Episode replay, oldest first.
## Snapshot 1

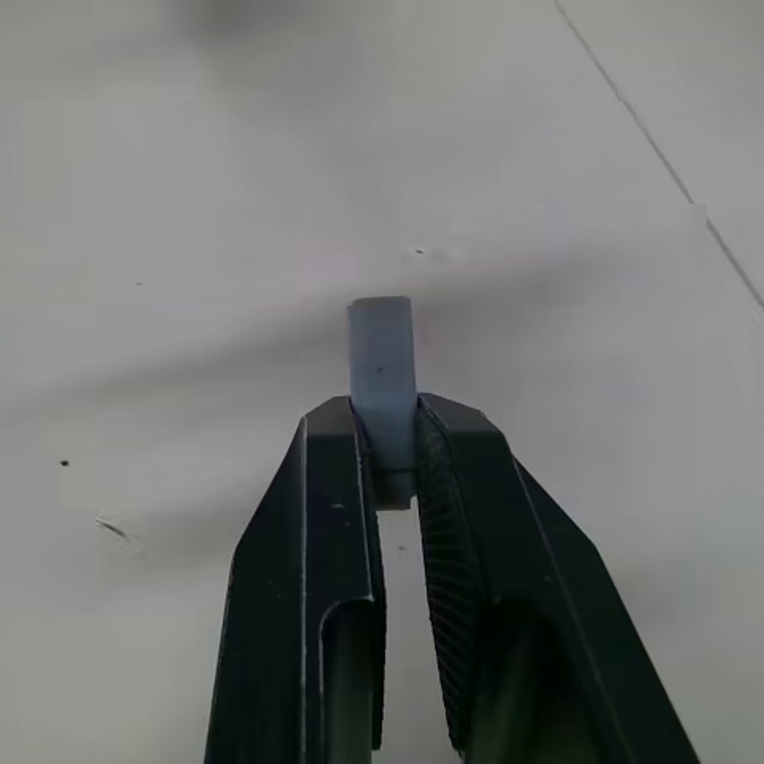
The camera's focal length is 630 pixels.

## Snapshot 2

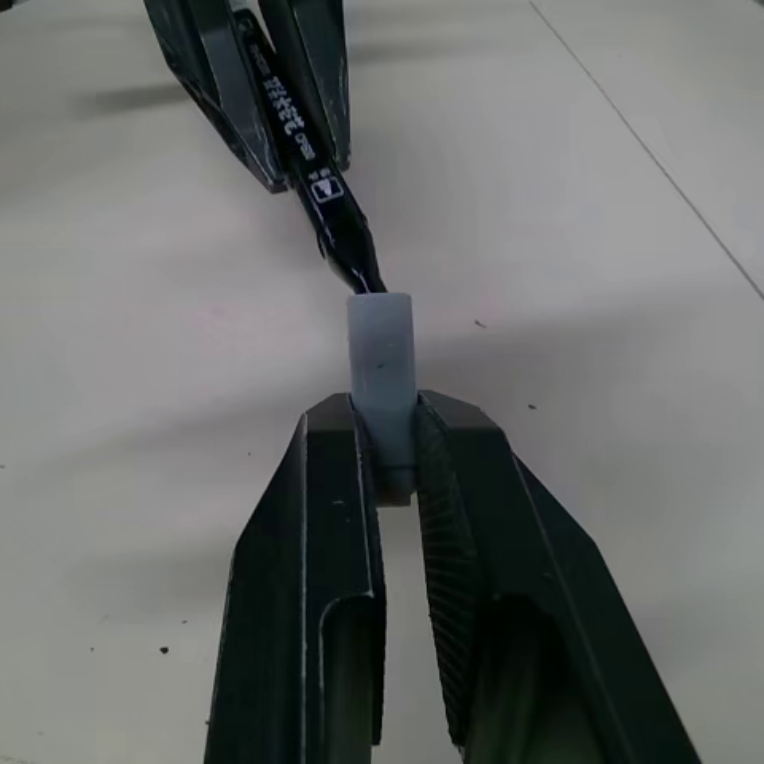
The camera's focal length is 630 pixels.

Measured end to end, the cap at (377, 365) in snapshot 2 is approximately 3 centimetres.
